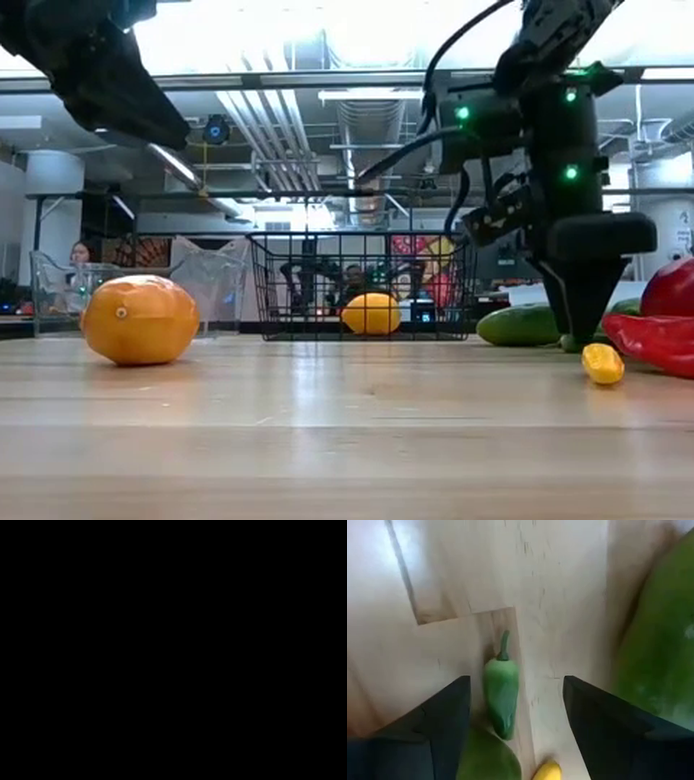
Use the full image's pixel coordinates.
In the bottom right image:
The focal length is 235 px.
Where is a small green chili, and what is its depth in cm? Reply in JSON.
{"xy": [502, 690], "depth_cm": 10.8}
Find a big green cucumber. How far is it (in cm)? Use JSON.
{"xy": [682, 628], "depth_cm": 9.0}
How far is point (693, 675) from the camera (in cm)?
9.2
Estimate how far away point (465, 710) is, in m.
0.090
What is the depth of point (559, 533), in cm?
9.6
